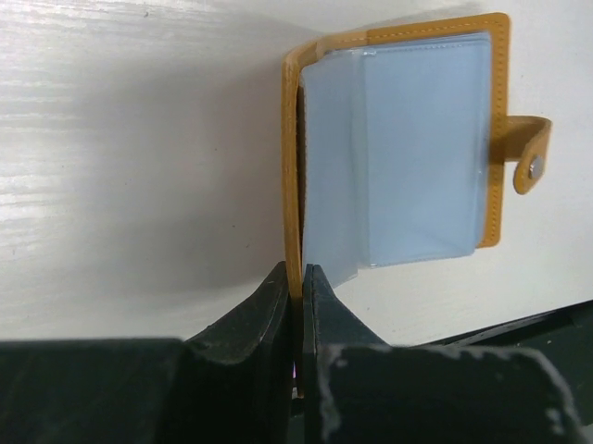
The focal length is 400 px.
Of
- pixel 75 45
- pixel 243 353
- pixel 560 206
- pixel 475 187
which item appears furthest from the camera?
pixel 560 206

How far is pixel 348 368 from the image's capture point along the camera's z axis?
3.2 cm

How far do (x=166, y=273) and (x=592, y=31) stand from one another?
0.786 feet

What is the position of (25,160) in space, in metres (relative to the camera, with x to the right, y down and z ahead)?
(-0.090, -0.020, 0.136)

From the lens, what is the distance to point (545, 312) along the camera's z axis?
0.274 metres

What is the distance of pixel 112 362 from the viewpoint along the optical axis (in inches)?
1.32

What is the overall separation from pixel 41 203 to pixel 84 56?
0.170ft

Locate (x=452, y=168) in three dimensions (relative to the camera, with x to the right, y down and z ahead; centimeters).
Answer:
(6.9, -2.4, 17.5)

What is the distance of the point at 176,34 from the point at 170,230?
7.1cm

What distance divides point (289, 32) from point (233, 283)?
0.105 metres

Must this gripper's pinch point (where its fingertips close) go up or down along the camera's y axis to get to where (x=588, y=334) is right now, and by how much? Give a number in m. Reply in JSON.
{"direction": "down", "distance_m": 0.069}

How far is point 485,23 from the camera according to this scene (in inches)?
6.73

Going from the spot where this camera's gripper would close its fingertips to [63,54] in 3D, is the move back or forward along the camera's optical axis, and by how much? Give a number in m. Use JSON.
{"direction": "back", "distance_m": 0.019}

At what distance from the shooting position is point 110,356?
0.111ft

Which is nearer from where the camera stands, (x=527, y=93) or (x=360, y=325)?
(x=360, y=325)

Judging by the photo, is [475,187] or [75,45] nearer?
[75,45]

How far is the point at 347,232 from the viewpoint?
175 millimetres

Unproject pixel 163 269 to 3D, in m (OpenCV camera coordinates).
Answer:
(-0.054, 0.019, 0.165)

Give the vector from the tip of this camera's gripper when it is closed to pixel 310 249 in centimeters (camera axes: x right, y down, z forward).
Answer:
(0.3, -0.8, 0.3)

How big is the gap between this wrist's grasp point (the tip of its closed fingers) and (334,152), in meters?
0.047

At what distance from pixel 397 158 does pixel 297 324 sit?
9.2cm

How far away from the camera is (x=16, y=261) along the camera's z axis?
5.75 inches

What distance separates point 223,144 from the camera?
0.156 m

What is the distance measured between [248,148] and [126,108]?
45mm

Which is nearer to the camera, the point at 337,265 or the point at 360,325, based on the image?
the point at 360,325

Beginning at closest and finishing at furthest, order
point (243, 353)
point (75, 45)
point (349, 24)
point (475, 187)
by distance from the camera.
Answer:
point (243, 353), point (75, 45), point (349, 24), point (475, 187)

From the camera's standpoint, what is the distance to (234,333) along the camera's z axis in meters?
0.082
